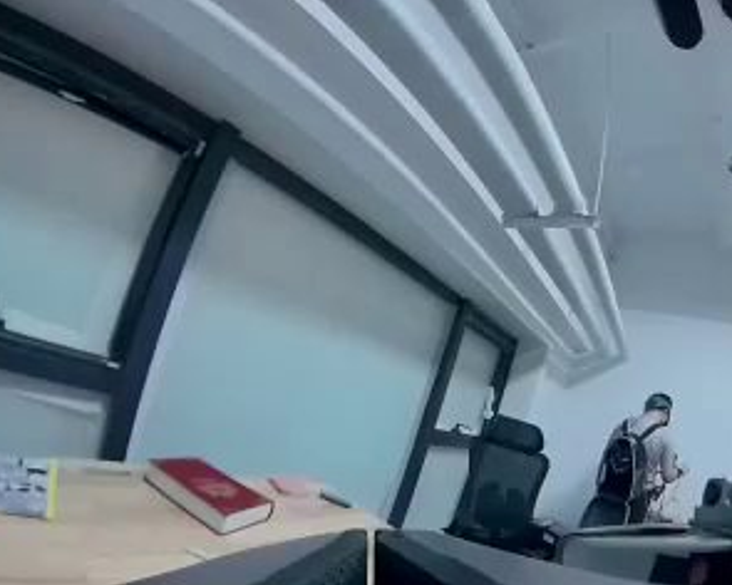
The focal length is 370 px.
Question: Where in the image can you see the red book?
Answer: (209,494)

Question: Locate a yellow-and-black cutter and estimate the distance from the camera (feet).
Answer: no yellow-and-black cutter in view

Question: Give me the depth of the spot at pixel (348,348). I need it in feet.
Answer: 6

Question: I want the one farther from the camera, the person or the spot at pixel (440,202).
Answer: person

